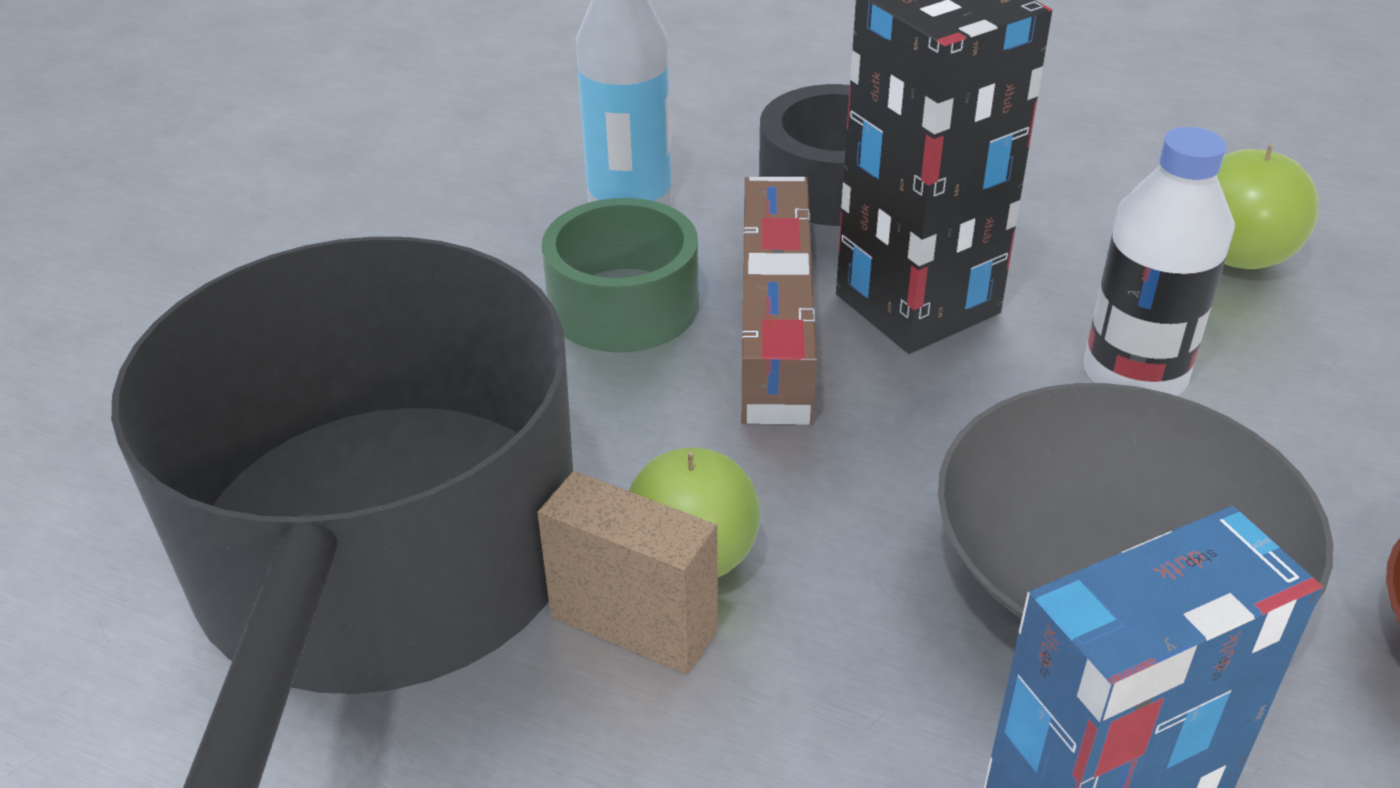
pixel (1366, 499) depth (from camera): 69cm
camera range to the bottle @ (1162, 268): 70cm
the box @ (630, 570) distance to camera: 59cm
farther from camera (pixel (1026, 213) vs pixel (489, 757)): pixel (1026, 213)
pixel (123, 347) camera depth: 80cm
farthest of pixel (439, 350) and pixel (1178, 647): pixel (439, 350)
